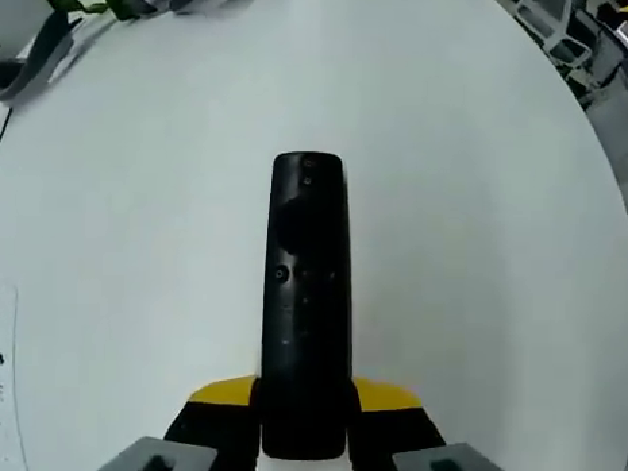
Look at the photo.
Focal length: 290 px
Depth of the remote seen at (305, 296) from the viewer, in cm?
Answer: 11.6 centimetres
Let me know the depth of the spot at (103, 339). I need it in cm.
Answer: 12.5 centimetres
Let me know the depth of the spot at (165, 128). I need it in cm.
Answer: 17.3 centimetres
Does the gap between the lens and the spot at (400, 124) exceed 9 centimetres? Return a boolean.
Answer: true
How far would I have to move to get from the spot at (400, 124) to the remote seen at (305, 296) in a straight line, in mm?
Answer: 132 millimetres
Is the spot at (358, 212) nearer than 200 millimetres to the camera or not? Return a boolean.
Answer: true
